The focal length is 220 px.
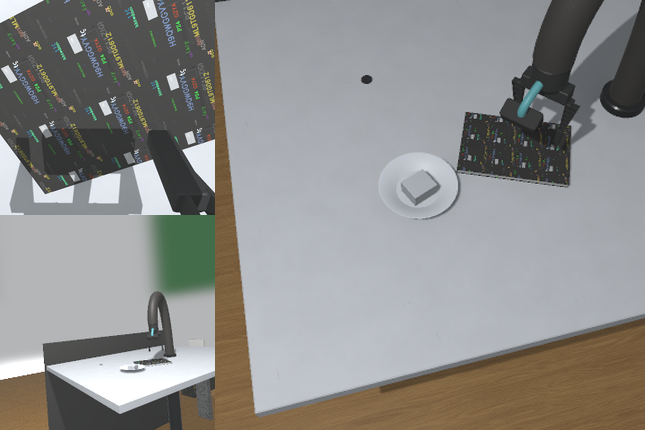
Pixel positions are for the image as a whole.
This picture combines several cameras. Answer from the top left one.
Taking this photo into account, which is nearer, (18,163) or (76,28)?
(76,28)

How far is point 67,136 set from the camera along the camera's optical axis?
0.175 metres

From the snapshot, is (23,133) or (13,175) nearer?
(23,133)

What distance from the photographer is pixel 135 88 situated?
6.27 inches

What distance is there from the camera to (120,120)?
0.170 metres

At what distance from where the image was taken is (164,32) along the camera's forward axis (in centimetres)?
14.3

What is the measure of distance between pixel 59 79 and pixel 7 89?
0.039m

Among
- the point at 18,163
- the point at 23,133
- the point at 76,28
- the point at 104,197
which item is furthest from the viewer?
the point at 104,197

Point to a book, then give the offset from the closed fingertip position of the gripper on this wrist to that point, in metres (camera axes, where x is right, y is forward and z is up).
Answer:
(104,81), offset (0.016, 0.059, 0.031)

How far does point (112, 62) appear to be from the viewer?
0.494 feet

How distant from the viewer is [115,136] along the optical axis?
6.96 inches

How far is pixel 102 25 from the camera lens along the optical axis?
0.140 metres

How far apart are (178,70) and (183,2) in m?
0.041

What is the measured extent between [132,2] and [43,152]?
0.128 meters

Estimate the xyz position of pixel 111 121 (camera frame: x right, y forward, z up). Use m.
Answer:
(0.003, 0.170, -0.010)

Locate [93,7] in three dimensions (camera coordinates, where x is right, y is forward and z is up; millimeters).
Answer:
(-8, 135, 60)

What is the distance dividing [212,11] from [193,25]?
0.50 inches

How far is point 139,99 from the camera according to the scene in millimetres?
163
